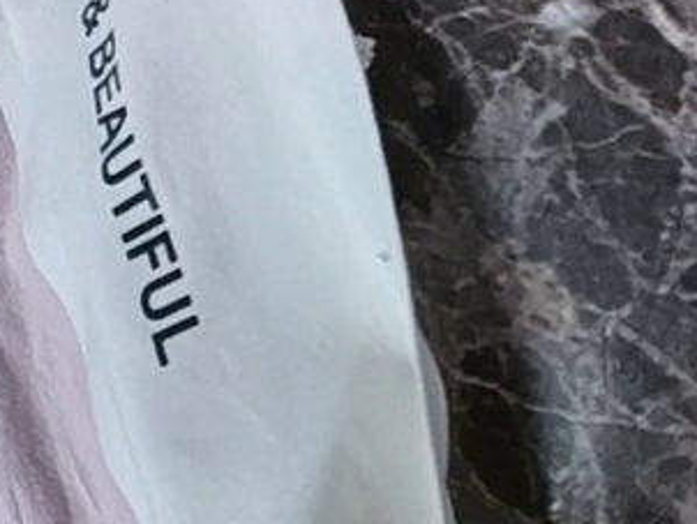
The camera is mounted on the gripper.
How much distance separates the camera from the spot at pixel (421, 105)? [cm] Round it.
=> 9
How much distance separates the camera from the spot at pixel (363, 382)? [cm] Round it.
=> 9
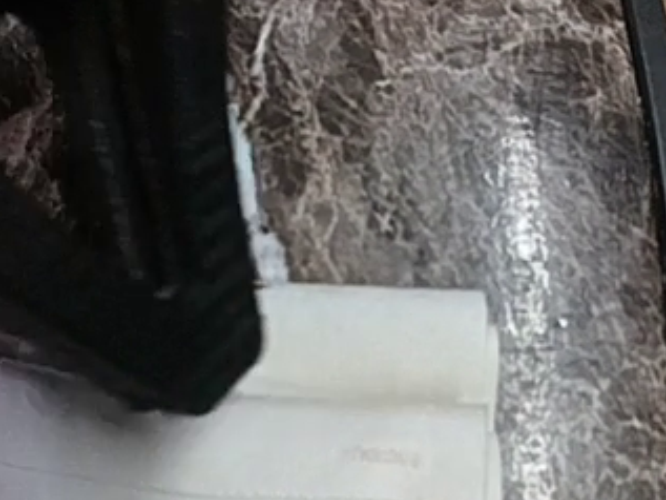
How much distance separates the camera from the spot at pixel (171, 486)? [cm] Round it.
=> 10
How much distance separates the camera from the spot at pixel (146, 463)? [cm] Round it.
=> 10
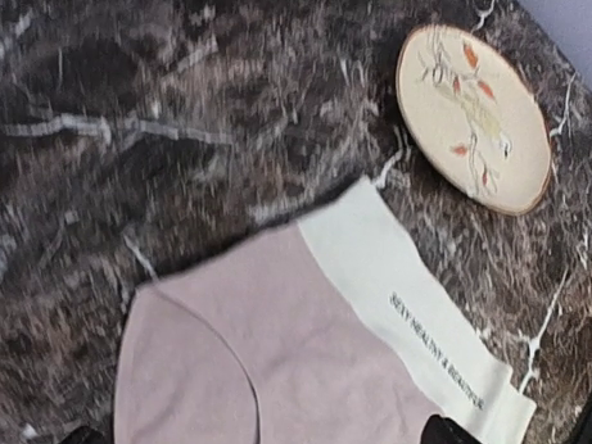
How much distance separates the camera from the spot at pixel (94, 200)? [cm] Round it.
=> 27
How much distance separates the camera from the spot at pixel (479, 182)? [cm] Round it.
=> 38
